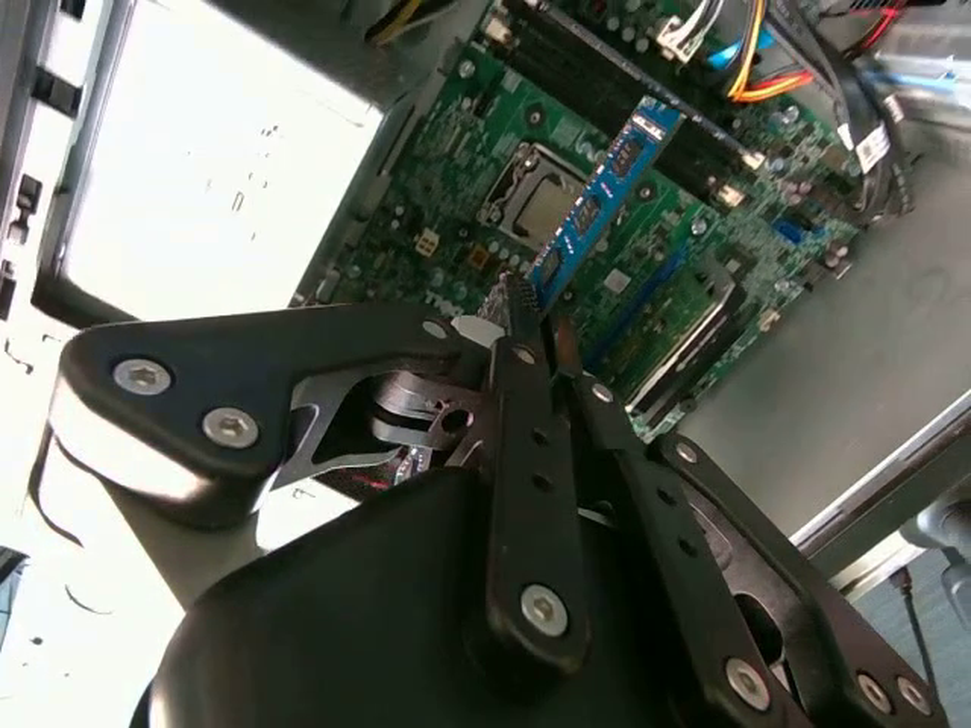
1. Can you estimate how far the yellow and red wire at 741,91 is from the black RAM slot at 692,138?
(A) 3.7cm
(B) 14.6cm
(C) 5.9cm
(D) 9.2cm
A
